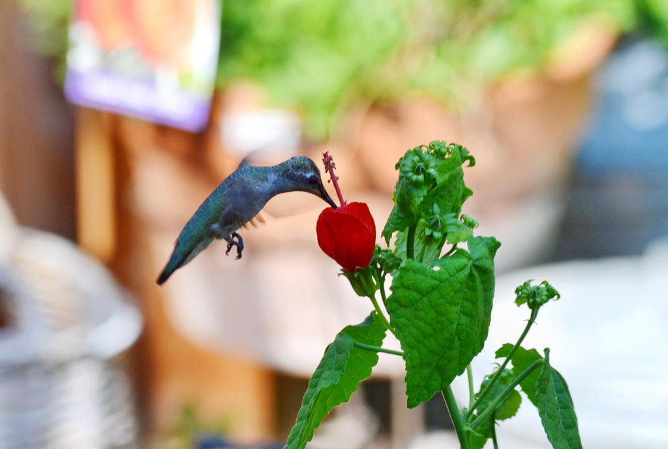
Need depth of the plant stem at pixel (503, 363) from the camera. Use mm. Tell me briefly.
Estimated at 354mm.

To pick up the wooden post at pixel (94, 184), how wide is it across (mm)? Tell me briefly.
Somewhere near 44mm.

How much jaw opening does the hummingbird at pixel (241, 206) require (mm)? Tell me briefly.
About 20mm.

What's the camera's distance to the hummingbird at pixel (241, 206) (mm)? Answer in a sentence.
It's roughly 403mm from the lens.

